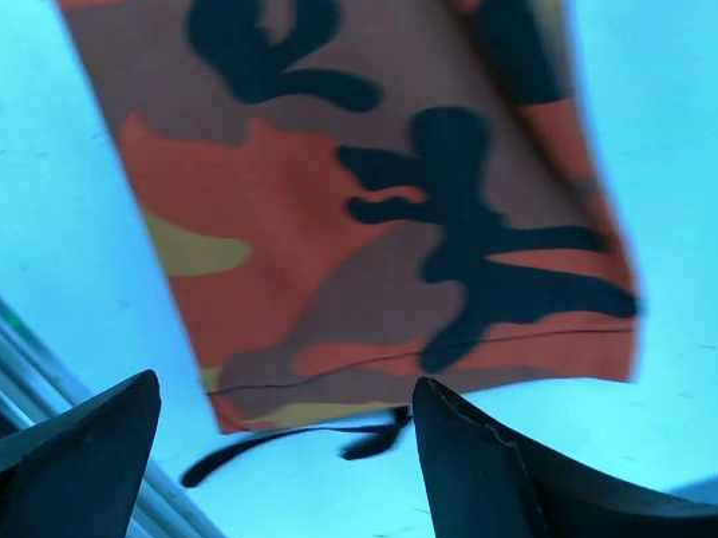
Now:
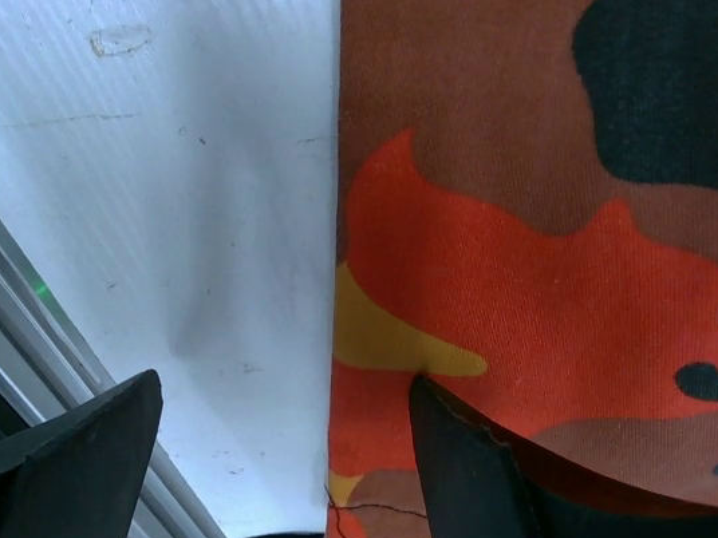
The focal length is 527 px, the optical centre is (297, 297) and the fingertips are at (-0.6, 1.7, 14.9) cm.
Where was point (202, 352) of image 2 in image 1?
[94, 298]
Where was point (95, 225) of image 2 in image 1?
[5, 227]
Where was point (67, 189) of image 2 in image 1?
out of view
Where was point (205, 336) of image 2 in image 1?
[89, 279]
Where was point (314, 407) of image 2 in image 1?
[171, 315]
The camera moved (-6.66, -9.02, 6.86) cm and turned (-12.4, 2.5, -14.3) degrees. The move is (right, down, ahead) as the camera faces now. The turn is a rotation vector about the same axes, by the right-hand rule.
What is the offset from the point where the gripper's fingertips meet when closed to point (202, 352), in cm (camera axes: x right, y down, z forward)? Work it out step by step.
In image 1: (94, 298)
Lens distortion: small
With the camera's turn undone = (94, 298) rotated by (12.4, -2.5, 14.3) degrees = (81, 126)
Shift in y = 126 − 352 = -226 px
Pixels from centre = 126 − 297 = -171 px
Depth = (focal length × move down − pixels from centre × move ahead) / shift = (527 × (-9.02) − (-171) × 6.86) / (-226) = (-4753.54 − (-1173.06)) / (-226) = -3580.48 / (-226) = 15.8 cm
Right of the camera = (x − centre x) × depth / focal length = (202 − 297) × 15.8 / 527 = -2.8 cm
Down from the camera = (y − centre y) × depth / focal length = (352 − 297) × 15.8 / 527 = 1.6 cm
Offset = (right, down, depth) − fingertips = (-2.8, 1.6, 15.8) − (-0.6, 1.7, 14.9) = (-2.2, -0.1, 0.9) cm
Would the fingertips close on that exact spot? maybe
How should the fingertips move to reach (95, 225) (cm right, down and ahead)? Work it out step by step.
In image 1: (5, 227)
Lens distortion: small
With the camera's turn undone = (5, 227) rotated by (12.4, -2.5, 14.3) degrees = (-4, 21)
Shift in y = 21 − 225 = -204 px
Pixels from centre = 21 − 297 = -276 px
Depth = (focal length × move down − pixels from centre × move ahead) / shift = (527 × (-9.02) − (-276) × 6.86) / (-204) = (-4753.54 − (-1893.36)) / (-204) = -2860.18 / (-204) = 14.0 cm
Right of the camera = (x − centre x) × depth / focal length = (95 − 297) × 14.0 / 527 = -5.4 cm
Down from the camera = (y − centre y) × depth / focal length = (225 − 297) × 14.0 / 527 = -1.9 cm
Offset = (right, down, depth) − fingertips = (-5.4, -1.9, 14.0) − (-0.6, 1.7, 14.9) = (-4.8, -3.6, -0.9) cm
Would the fingertips close on that exact spot? no
